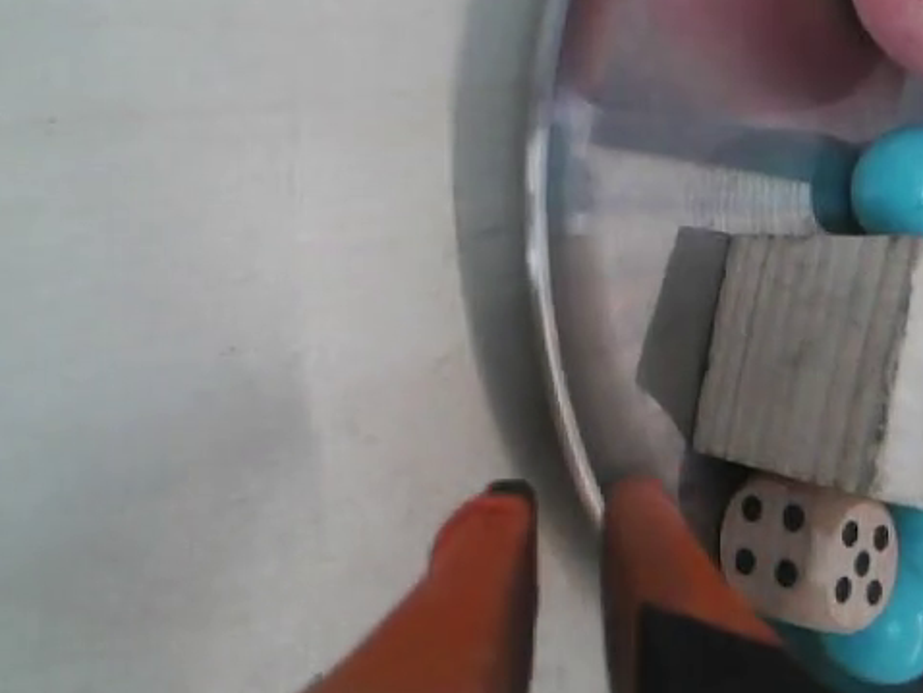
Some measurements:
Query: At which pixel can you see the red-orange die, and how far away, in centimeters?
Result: no red-orange die in view
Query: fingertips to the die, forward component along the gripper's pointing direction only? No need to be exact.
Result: 7 centimetres
